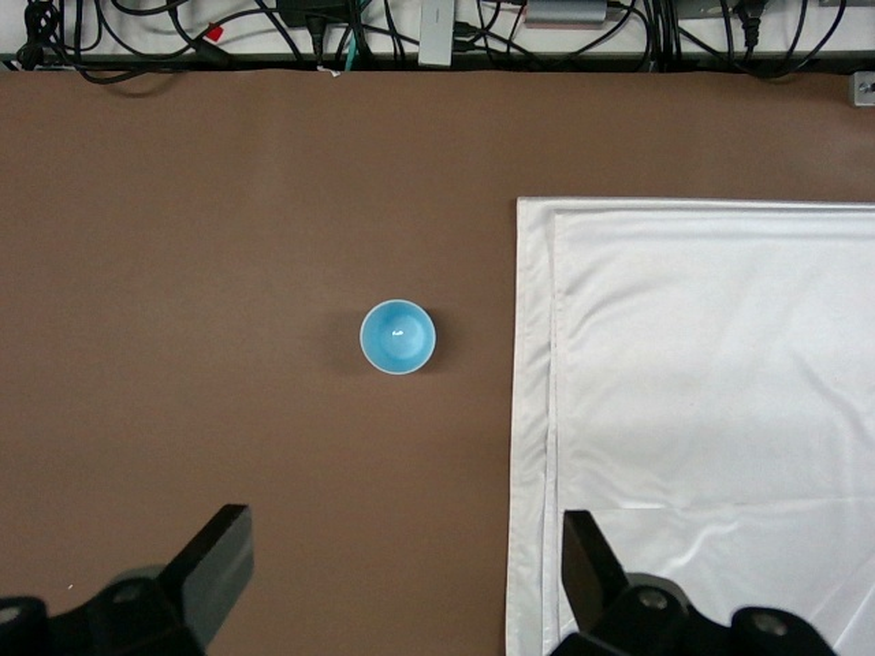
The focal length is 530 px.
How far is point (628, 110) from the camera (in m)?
0.630
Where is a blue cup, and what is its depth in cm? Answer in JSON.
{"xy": [398, 338], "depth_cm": 59.2}
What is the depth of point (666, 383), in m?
0.620
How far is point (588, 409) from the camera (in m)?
0.620
